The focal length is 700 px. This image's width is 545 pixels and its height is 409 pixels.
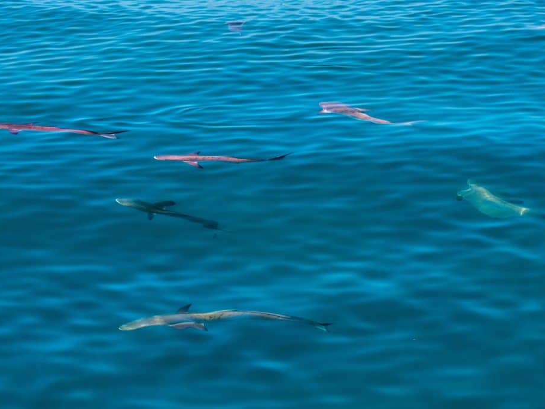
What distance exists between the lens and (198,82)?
1469cm

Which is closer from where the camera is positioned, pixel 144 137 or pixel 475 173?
pixel 475 173

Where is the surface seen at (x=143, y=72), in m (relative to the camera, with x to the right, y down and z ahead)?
(-2.85, -2.93, 15.51)

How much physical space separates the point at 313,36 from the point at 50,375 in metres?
13.3

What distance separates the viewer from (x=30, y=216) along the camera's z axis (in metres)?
9.17

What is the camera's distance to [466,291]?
7355 mm

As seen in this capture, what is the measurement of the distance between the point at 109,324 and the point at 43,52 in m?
12.0

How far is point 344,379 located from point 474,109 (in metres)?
7.82

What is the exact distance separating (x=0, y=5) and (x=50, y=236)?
647 inches

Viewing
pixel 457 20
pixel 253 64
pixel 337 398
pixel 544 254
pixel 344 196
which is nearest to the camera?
pixel 337 398

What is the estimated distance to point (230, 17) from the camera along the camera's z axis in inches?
796

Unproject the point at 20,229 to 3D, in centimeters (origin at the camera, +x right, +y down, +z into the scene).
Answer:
(-319, 32, 886)

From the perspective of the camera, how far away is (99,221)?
9001mm

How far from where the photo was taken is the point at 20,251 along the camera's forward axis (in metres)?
8.36

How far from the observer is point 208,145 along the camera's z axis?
11317 millimetres

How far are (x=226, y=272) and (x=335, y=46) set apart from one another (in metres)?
10.4

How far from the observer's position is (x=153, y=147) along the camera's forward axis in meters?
11.3

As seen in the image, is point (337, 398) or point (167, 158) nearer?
point (337, 398)

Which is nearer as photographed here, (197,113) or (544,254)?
(544,254)

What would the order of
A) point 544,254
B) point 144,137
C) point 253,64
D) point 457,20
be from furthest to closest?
point 457,20 > point 253,64 > point 144,137 > point 544,254

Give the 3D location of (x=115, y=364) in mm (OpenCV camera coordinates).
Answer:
(-1428, 1460, 6377)

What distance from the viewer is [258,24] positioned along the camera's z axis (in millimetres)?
19283

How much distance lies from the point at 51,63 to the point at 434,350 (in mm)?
12644
